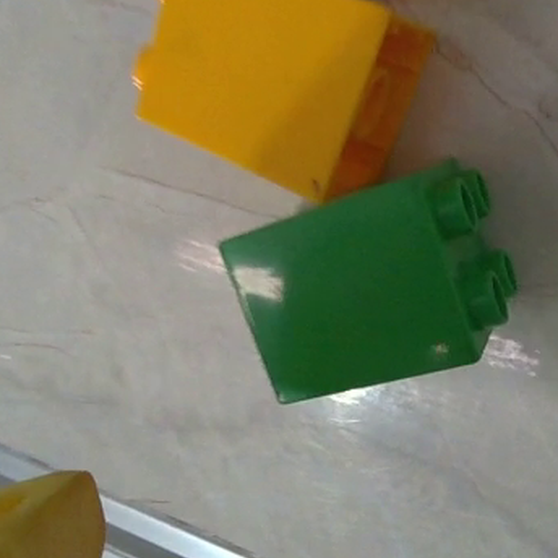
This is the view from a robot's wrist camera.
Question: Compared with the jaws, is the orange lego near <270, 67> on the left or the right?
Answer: left

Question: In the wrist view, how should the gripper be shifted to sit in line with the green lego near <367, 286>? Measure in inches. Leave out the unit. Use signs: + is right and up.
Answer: 0.0, 0.9

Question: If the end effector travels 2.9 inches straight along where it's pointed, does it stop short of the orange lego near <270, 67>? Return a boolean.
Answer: False

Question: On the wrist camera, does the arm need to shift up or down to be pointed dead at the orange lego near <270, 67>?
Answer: up

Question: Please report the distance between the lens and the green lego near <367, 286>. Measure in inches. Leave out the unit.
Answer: 4.0

